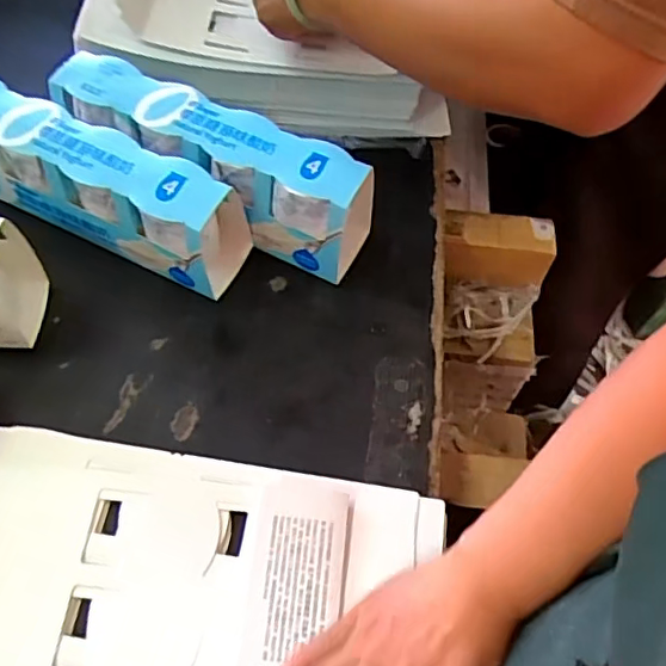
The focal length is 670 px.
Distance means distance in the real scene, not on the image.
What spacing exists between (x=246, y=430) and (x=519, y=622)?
229mm

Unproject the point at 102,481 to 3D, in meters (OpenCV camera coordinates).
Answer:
(-0.163, 0.105, 0.475)

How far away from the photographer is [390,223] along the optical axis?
1.933 ft

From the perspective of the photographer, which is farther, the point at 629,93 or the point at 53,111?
the point at 53,111

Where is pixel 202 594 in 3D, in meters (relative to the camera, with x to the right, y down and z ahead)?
(-0.086, 0.172, 0.442)

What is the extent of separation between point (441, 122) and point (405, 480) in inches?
13.81

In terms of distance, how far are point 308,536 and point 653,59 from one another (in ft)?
1.190

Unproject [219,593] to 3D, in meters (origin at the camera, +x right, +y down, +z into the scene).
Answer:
(-0.075, 0.171, 0.442)

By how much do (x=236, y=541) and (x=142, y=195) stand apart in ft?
0.835

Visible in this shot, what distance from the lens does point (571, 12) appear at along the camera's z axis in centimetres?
38.9

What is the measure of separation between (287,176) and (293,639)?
0.320 meters

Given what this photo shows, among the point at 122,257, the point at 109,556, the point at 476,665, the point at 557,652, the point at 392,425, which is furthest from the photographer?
the point at 122,257

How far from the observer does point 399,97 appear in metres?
0.626

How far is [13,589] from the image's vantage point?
0.440 m

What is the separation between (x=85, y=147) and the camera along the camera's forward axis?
507mm

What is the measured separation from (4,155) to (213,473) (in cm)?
29.5

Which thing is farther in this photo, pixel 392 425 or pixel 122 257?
pixel 122 257

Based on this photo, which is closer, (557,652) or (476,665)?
(557,652)

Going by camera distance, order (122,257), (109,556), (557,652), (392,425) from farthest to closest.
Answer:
(122,257) → (392,425) → (109,556) → (557,652)

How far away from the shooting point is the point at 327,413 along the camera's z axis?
518 millimetres

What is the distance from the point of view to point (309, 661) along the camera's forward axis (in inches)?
16.06

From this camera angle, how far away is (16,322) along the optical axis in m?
0.517

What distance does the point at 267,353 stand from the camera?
1.777 ft
